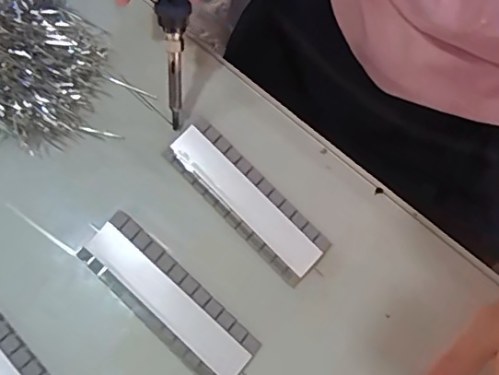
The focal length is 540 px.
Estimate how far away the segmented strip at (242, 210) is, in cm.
37.2
